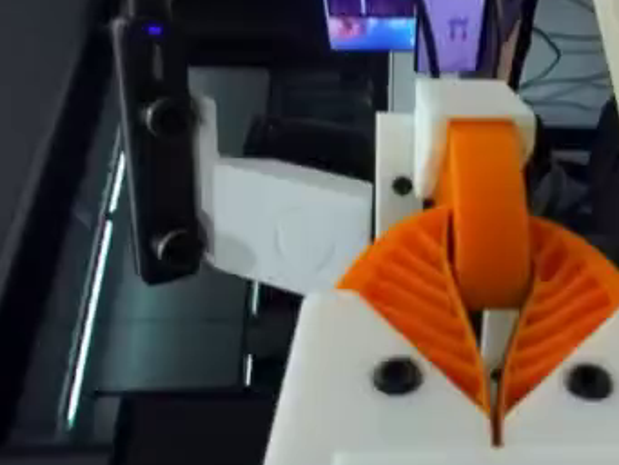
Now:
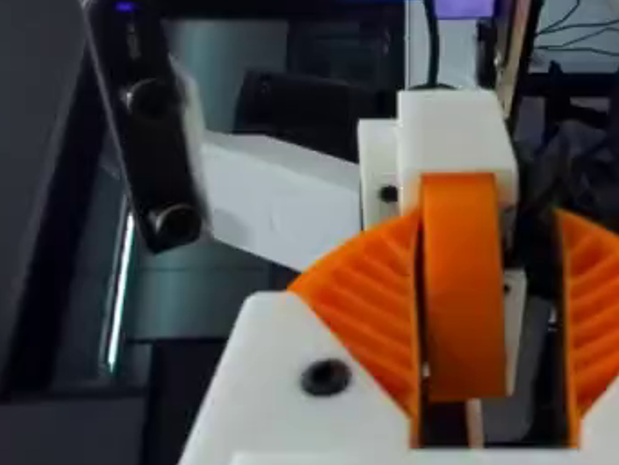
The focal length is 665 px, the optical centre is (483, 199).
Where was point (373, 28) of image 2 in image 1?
[355, 79]
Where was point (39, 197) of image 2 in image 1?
[8, 243]
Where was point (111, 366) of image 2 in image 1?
[71, 421]
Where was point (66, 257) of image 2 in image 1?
[33, 305]
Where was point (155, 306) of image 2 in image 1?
[120, 358]
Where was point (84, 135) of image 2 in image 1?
[59, 181]
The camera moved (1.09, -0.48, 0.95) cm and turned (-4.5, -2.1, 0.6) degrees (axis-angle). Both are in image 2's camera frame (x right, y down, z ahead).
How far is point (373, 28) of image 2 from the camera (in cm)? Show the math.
Match in image 1: (355, 79)
Lens distortion: small
Without the rotation = (355, 79) rotated by (4.5, 2.1, -0.6) degrees = (377, 26)
Disparity in x = 377 - 373 = 4 px, too small to triangulate
Depth ≈ 282.7 cm
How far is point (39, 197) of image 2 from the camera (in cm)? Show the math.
Match in image 1: (8, 243)
Lens distortion: small
Without the rotation = (8, 243) rotated by (4.5, 2.1, -0.6) degrees = (45, 195)
Disparity in x = 45 - 39 = 6 px, too small to triangulate
Depth ≈ 180.1 cm
